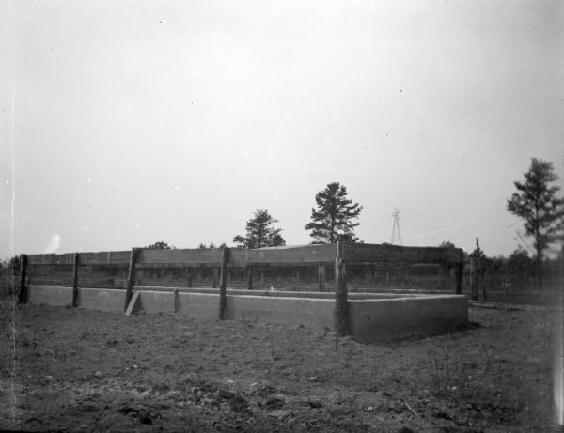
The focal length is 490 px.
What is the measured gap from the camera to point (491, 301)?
14594mm

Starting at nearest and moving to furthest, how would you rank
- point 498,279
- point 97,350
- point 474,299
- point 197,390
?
1. point 197,390
2. point 97,350
3. point 474,299
4. point 498,279

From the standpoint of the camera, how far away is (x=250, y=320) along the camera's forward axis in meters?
8.55

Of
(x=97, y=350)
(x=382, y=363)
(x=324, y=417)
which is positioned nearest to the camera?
(x=324, y=417)

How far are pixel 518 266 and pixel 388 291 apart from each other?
496cm

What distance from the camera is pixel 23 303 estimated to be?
1524cm

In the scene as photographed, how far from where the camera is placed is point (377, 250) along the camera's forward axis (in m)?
7.82

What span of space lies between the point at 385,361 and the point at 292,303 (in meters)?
2.41

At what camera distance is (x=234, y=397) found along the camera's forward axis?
14.8 feet

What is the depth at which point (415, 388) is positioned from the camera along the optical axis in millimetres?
4727

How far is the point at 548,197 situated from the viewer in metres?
5.66

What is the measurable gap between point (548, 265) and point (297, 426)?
3.76 meters

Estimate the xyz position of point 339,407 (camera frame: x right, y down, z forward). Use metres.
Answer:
(0.50, 1.65, 4.25)

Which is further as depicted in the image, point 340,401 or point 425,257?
point 425,257

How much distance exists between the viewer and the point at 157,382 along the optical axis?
17.2ft

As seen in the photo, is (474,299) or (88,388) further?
(474,299)

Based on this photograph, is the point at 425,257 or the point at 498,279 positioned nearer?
the point at 425,257

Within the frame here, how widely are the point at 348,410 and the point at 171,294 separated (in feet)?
22.5

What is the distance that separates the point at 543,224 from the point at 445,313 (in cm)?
326

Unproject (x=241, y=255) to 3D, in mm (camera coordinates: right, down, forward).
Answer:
(-764, 720, 9188)

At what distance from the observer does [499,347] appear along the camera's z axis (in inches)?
241

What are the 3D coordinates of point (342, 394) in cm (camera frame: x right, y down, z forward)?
(57, 167, 460)

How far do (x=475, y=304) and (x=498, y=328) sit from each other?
555cm
